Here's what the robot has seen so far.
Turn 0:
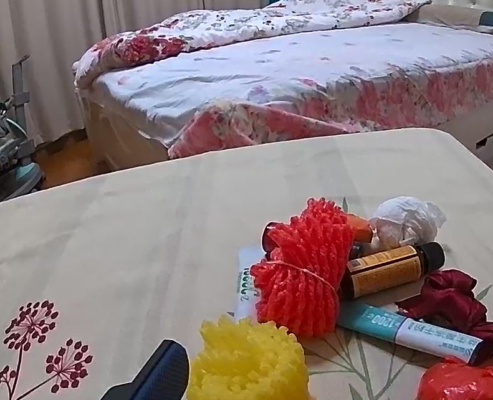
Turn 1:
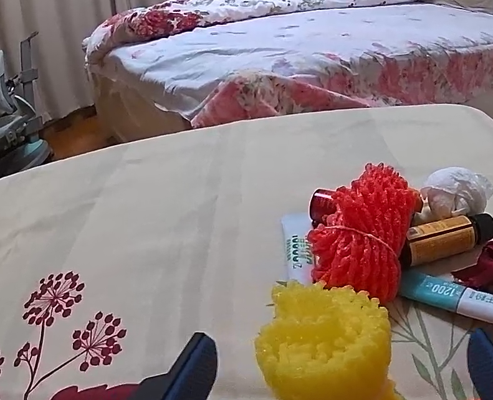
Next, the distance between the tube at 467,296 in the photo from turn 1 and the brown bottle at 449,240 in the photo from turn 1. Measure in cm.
around 4.3 cm
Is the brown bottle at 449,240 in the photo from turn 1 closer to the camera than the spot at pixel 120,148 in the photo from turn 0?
yes
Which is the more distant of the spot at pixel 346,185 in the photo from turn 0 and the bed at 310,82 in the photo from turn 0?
the bed at 310,82 in the photo from turn 0
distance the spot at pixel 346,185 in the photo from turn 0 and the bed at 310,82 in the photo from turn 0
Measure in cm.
around 46.4 cm
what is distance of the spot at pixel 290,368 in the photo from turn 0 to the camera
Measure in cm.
around 13.3 cm
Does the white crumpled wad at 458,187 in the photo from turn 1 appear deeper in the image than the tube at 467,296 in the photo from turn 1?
yes
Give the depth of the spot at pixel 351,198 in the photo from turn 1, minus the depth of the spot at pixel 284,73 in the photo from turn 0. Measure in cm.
-60.3 cm
